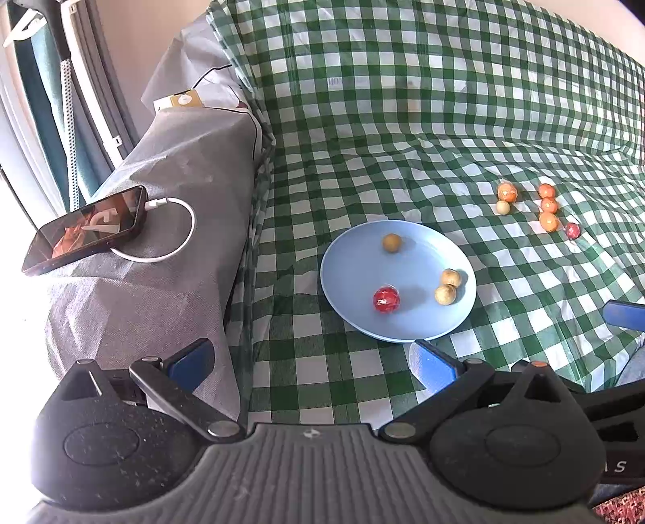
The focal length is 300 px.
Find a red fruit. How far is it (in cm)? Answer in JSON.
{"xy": [386, 298], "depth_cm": 33.0}
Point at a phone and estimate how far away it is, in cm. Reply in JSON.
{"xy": [87, 230], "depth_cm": 22.9}
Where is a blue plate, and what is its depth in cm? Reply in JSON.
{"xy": [351, 258], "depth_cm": 39.7}
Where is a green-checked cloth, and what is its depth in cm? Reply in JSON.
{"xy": [403, 141], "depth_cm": 61.0}
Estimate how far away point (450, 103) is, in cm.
58.6
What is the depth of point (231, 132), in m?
0.418
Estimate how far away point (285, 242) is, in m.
0.445
